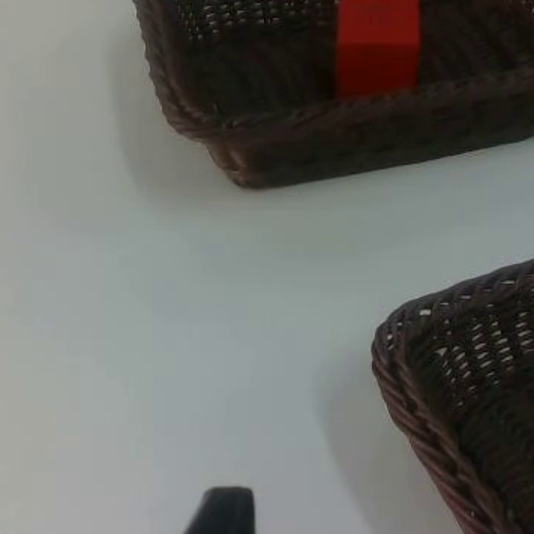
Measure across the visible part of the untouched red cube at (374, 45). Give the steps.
Actual span ≈ 4.8 cm
Edges: (336, 45), (419, 45)
Span in pixels = 419 − 336 = 83 px
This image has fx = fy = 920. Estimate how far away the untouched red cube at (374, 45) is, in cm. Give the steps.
Depth = focal length × actual span / span in pixels = 920 × 4.8 / 83 = 53.2 cm
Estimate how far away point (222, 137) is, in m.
0.496
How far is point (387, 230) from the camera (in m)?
0.541
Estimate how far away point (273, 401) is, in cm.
46.7
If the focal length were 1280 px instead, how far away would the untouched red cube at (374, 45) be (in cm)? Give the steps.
Depth = focal length × actual span / span in pixels = 1280 × 4.8 / 83 = 74.0 cm
